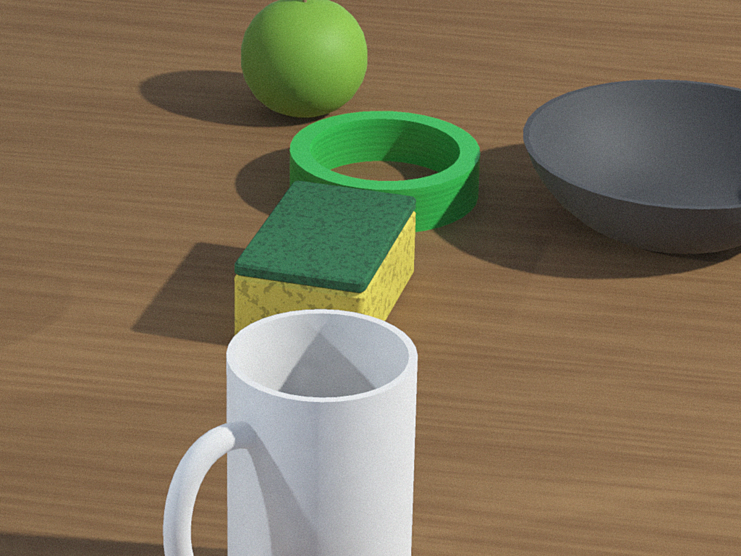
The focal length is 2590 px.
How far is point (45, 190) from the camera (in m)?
1.31
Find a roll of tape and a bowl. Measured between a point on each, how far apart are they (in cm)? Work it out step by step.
Roll of tape: pixel (397, 145), depth: about 134.6 cm
Bowl: pixel (645, 161), depth: about 133.1 cm
Offset in the image plane: about 12.8 cm
Depth offset = 134.6 - 133.1 = 1.5 cm
Total distance = sqrt(offset in the image plane^2 + depth offset^2) = sqrt(12.8^2 + 1.5^2) = 12.9 cm
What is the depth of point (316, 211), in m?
1.20
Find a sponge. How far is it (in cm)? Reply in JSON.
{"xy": [327, 254], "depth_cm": 116.3}
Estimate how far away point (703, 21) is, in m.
1.54
